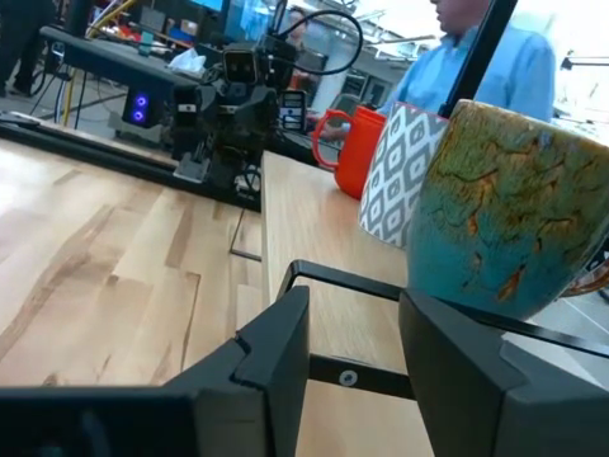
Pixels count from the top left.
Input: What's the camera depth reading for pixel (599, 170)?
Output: Approximately 17.6 cm.
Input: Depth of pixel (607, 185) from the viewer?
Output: Approximately 17.8 cm.
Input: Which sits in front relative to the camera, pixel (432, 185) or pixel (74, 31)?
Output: Pixel (432, 185).
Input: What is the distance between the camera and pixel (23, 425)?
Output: Approximately 3.6 cm.
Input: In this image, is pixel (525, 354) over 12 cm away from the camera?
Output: No.
